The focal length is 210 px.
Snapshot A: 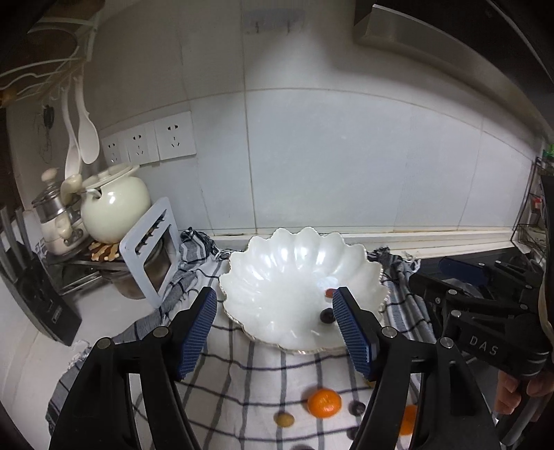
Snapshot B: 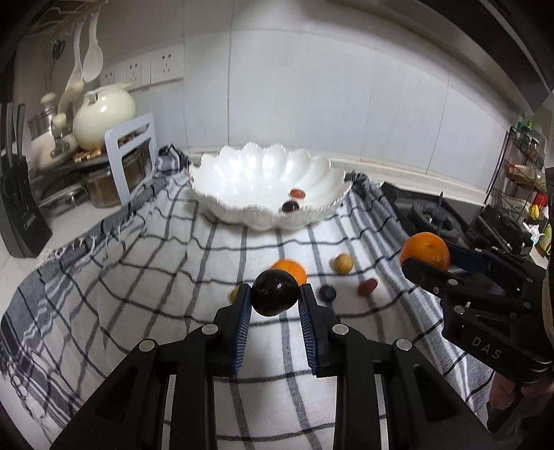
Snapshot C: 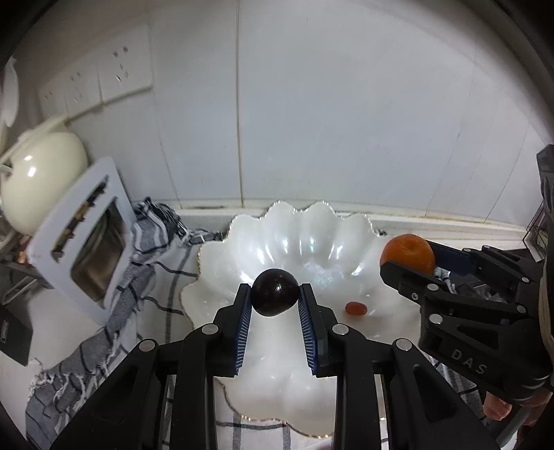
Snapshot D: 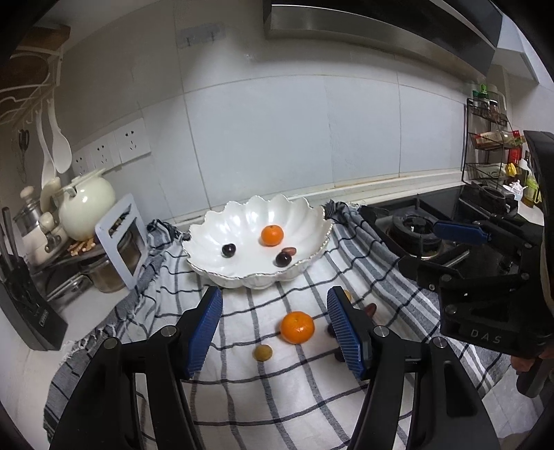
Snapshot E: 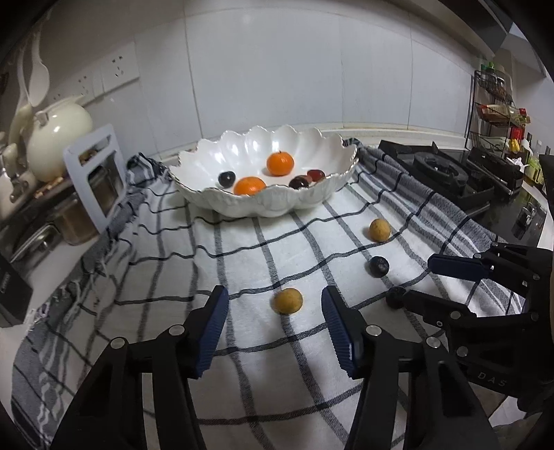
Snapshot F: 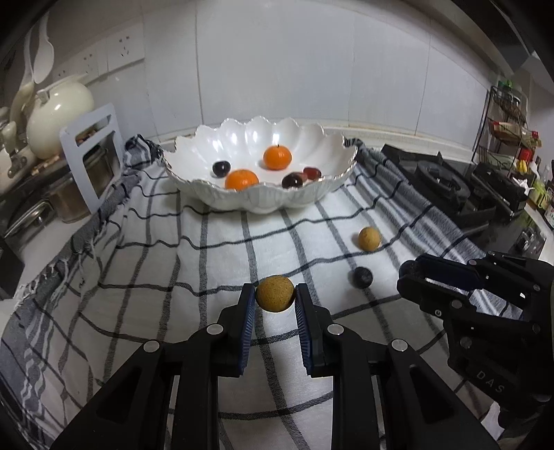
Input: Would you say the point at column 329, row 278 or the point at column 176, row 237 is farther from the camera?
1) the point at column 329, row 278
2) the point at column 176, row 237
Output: 2
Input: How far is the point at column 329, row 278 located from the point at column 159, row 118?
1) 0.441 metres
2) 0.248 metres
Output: 1
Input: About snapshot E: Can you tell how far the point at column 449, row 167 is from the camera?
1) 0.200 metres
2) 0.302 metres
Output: 2
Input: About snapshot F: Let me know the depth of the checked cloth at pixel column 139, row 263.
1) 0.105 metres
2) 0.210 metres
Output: 2
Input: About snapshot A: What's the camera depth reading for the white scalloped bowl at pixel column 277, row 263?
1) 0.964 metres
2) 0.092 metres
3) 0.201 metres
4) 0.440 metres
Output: 4
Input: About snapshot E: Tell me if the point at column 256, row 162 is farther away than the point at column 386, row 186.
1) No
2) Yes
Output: 2
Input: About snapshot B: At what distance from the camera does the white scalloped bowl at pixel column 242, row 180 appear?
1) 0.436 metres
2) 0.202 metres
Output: 1
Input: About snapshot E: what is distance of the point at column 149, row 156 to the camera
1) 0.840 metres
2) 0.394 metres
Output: 2
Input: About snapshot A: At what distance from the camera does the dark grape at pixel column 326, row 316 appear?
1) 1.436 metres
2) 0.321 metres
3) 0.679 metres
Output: 2
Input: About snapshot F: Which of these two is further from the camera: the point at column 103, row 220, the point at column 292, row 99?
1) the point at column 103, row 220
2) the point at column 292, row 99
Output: 2
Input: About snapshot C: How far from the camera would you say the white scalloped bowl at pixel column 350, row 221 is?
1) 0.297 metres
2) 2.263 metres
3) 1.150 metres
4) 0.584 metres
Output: 1
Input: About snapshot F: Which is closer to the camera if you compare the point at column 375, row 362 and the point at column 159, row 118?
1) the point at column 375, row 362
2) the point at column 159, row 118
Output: 1
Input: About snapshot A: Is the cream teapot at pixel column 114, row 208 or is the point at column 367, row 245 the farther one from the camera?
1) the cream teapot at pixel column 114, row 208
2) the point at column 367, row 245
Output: 2
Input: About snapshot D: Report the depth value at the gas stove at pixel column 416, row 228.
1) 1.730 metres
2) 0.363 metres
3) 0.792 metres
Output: 2
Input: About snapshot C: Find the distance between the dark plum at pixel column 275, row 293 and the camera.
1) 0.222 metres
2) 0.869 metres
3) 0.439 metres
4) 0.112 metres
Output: 4
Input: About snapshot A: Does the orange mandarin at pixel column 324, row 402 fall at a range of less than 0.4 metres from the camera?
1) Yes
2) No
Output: 1
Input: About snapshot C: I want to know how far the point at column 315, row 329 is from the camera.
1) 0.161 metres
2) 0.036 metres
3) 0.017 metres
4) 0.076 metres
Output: 4
